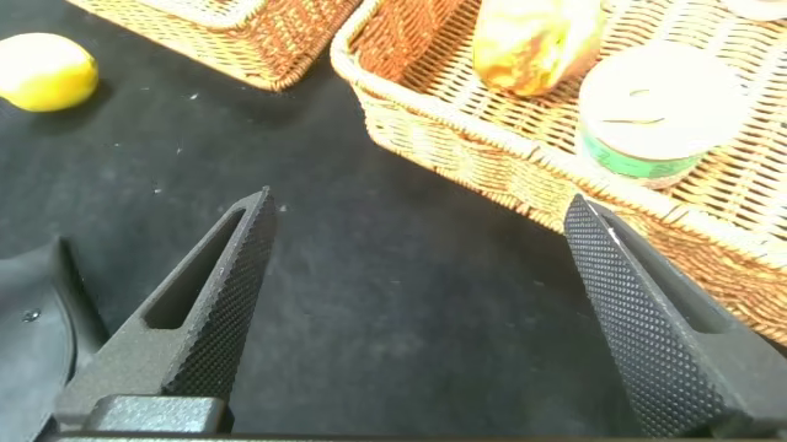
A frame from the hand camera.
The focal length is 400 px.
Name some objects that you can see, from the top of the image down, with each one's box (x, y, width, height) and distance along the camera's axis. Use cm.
1. wicker basket: [331, 0, 456, 344]; 27.8 cm
2. wicker basket: [69, 0, 291, 91]; 29.1 cm
3. yellow plastic-wrapped food: [473, 0, 131, 96]; 19.7 cm
4. yellow lemon: [0, 33, 98, 79]; 34.7 cm
5. tin can: [575, 42, 171, 147]; 18.6 cm

